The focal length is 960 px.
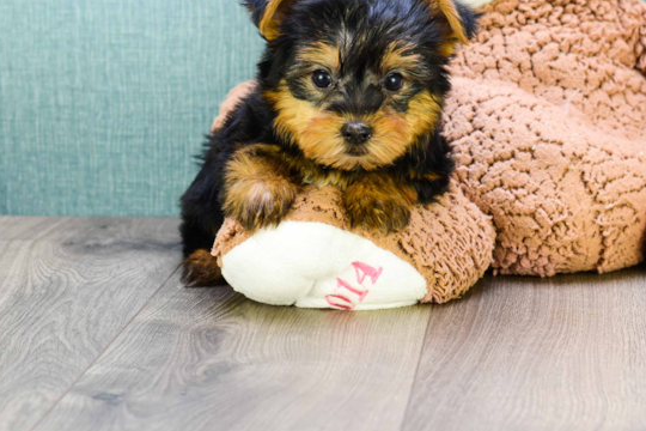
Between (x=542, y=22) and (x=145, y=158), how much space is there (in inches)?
51.5

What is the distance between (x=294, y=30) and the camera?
1.87 metres

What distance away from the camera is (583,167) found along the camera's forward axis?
221 centimetres

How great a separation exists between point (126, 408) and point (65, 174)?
1611 mm

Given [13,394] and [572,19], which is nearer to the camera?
[13,394]

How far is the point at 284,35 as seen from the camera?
1886 millimetres

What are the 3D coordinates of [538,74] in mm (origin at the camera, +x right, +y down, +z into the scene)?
(537, -350, 2361)

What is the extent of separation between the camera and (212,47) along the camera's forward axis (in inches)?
114

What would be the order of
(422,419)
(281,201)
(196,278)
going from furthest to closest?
(196,278)
(281,201)
(422,419)

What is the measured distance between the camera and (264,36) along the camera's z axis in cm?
192

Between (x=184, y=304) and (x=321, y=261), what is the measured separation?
0.37 metres

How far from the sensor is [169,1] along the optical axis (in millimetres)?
2890

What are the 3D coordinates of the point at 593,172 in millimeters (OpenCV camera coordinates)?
(629, -99, 2214)

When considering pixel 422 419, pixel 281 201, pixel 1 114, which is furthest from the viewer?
pixel 1 114

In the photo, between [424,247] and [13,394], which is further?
[424,247]

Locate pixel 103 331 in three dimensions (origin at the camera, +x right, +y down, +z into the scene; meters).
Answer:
(-0.45, 0.23, 1.96)

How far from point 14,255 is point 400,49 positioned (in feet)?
4.30

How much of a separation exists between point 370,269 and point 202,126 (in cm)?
114

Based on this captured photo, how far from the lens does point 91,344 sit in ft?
6.18

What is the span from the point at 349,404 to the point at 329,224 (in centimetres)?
46

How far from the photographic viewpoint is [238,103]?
2202mm

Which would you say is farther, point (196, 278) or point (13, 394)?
point (196, 278)

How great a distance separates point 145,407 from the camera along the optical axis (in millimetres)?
1562
